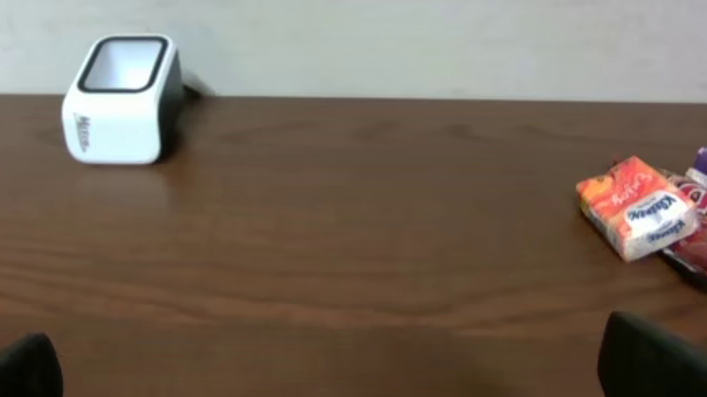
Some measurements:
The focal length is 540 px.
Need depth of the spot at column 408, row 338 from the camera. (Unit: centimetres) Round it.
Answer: 32
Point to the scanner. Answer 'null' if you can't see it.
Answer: column 123, row 100
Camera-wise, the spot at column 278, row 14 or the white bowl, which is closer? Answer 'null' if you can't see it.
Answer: null
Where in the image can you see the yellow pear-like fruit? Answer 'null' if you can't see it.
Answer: null
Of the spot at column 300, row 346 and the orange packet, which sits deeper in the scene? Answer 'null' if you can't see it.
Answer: orange packet
